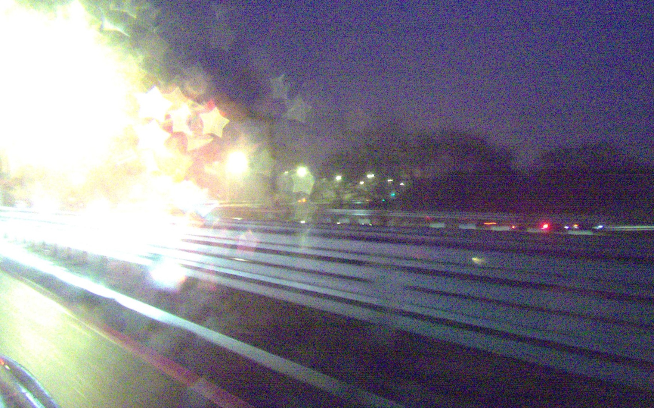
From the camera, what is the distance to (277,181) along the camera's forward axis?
85.4ft

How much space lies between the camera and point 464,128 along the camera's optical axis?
1296 inches

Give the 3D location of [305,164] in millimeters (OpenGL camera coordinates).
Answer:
(-2441, 4404, -42480)

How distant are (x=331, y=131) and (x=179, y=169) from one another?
1952 centimetres

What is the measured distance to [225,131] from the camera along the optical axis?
22.8 meters

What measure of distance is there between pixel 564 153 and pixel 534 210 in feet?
149

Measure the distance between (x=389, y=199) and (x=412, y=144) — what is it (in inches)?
194

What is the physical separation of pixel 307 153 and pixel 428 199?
15.9m

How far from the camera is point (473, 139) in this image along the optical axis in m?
29.9

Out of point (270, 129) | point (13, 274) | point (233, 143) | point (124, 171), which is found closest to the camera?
point (13, 274)

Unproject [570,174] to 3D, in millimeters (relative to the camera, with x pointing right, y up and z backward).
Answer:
(31685, 3741, -48786)

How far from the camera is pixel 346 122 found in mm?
32417

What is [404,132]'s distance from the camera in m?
29.2

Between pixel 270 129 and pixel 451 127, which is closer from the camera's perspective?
pixel 270 129

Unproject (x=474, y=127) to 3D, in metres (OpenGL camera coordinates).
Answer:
(12.39, 6.28, -31.36)

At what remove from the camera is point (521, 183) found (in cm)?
2919

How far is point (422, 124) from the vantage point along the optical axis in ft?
102

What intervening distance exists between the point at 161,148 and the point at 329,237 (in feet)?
108

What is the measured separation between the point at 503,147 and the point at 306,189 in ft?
69.1

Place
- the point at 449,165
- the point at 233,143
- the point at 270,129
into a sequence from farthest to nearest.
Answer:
the point at 449,165 > the point at 270,129 > the point at 233,143

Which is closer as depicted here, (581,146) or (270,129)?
(270,129)

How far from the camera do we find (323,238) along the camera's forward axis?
12.9 meters

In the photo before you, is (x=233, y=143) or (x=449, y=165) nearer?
(x=233, y=143)
